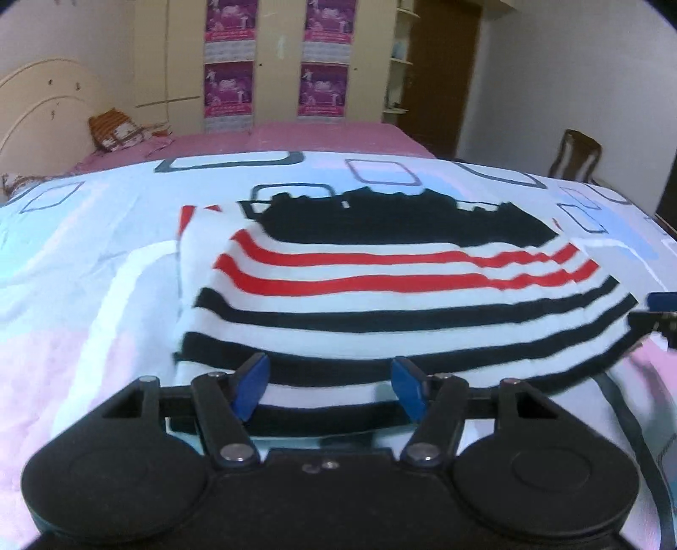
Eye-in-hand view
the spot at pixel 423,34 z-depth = 2.23 m
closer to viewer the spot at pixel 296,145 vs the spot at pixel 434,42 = the spot at pixel 296,145
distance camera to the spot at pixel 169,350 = 0.18 m
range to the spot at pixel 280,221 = 0.29 m
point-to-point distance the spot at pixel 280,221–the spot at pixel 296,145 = 1.25 m
